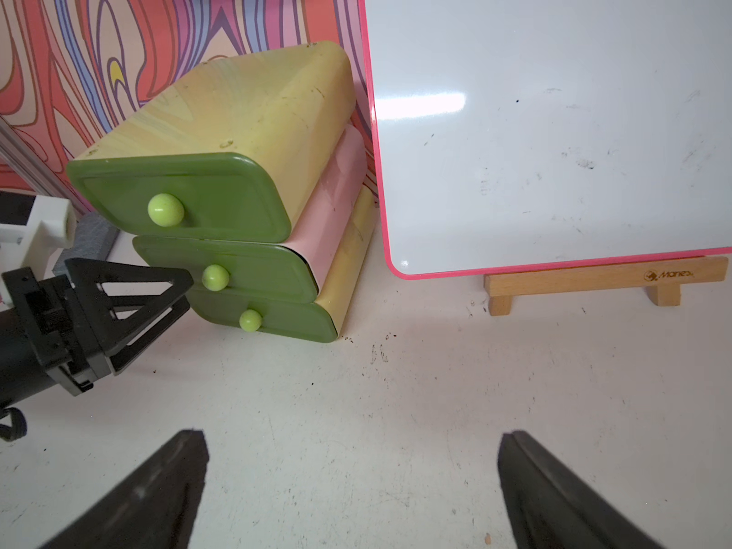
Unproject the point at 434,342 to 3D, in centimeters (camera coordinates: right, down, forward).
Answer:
(7.5, 7.0, 34.1)

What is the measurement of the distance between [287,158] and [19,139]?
2.356 ft

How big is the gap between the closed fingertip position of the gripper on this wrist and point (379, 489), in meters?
0.207

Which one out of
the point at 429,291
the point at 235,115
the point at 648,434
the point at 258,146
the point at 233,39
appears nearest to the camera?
the point at 258,146

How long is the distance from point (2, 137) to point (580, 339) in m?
0.978

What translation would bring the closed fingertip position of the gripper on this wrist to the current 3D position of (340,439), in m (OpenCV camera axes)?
(-0.023, 0.097, 0.199)

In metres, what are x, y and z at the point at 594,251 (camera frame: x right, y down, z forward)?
(0.222, -0.021, 0.306)

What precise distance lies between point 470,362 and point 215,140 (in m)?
0.295

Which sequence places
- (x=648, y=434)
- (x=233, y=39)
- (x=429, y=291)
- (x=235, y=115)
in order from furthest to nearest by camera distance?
(x=233, y=39) > (x=429, y=291) > (x=648, y=434) > (x=235, y=115)

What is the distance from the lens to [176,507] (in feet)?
0.261

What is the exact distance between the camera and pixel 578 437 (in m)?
0.264

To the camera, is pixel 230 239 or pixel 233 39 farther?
pixel 233 39

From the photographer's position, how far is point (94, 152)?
0.805ft

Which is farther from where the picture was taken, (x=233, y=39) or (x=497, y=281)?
(x=233, y=39)

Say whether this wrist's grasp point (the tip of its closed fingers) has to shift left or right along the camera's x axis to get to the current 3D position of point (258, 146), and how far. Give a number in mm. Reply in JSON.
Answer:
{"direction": "left", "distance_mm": 72}

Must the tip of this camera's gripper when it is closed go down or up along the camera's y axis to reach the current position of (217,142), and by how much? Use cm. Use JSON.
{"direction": "up", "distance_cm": 13.6}

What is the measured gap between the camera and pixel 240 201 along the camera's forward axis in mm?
225

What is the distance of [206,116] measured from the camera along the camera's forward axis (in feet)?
0.809

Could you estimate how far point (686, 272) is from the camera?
0.933ft

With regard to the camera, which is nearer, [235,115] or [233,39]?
[235,115]

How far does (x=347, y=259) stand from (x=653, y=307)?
324 mm

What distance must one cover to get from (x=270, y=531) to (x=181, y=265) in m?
0.246

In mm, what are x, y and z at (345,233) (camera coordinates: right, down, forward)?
(-25, -45, 359)

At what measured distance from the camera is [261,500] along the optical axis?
27.2cm

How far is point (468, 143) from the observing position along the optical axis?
0.948ft

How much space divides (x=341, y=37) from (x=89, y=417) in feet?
1.739

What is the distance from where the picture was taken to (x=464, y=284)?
1.257 ft
